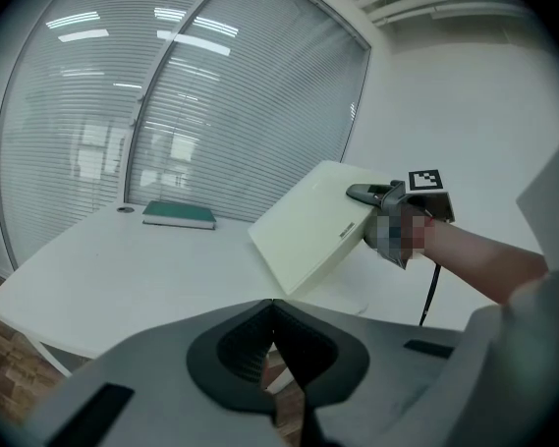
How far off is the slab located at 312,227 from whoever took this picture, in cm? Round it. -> ~32 cm.
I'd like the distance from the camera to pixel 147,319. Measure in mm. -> ~155 mm.
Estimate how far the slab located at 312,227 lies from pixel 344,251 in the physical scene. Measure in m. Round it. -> ~0.08 m.
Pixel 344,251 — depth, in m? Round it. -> ~0.28 m.
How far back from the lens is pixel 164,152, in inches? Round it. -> ~19 in.
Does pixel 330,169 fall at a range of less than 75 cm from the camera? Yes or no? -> Yes.
